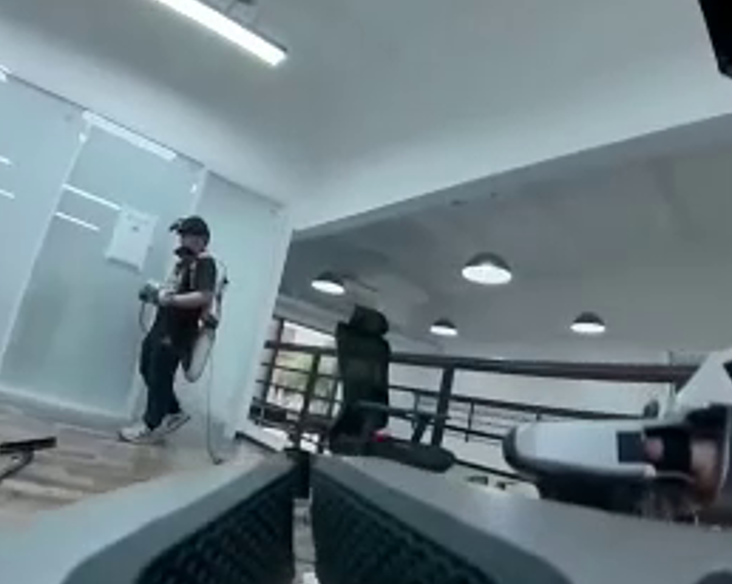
Input: What's the additional depth of the surface at x=690, y=282 compared with the surface at x=574, y=157?
[a] 1.8 metres [b] 3.8 metres
Output: b
Input: How far is the surface at x=80, y=233 located from the surface at x=208, y=199?
[a] 0.9 metres [b] 0.6 metres [c] 0.4 metres [d] 1.2 metres
Output: d
Input: Estimate the distance from the camera to the surface at x=480, y=128.
[a] 1.5 metres [b] 3.0 metres [c] 2.1 metres
Output: b
Input: Would the surface at x=165, y=69 be farther from the viewpoint than the surface at x=12, y=171?
[a] No [b] Yes
Output: b
Input: Say which is more distant from the camera: the surface at x=80, y=233 or the surface at x=208, y=199.
[a] the surface at x=80, y=233 [b] the surface at x=208, y=199
Output: b
